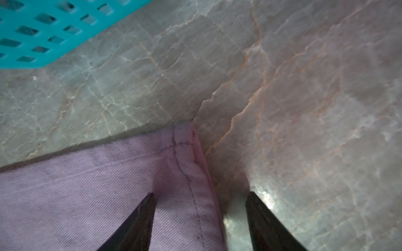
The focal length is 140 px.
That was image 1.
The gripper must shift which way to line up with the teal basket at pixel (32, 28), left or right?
Left
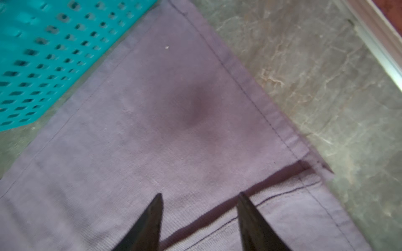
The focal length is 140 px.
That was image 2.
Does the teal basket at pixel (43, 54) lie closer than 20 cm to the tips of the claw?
Yes
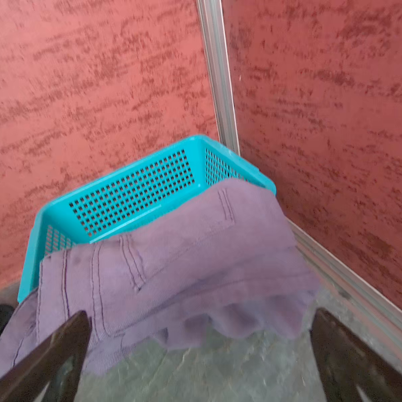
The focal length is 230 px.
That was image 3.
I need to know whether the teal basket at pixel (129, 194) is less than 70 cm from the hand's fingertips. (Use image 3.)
Yes
